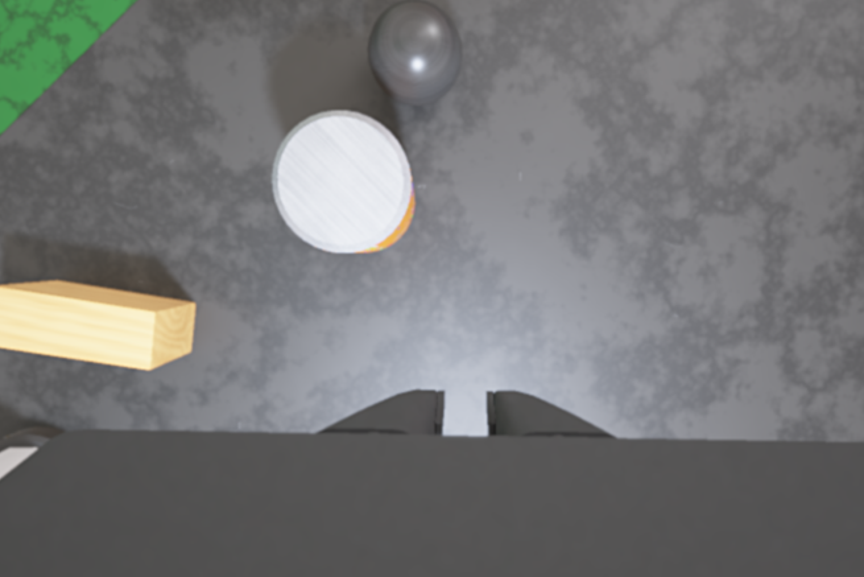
If you compare the ball @ (414, 52) and the can @ (343, 182), the one nearest the gripper jaws is the can.
The gap between the jaw tips and the block @ (90, 322) is about 297 mm.
To face the surface at (846, 93) head-on, the arm should shift in its camera frame up.
To line the gripper up with the surface at (739, 143) in its own frame, it must move 54 mm up.
The approach depth from the fingertips to the surface at (846, 93) is about 307 mm.
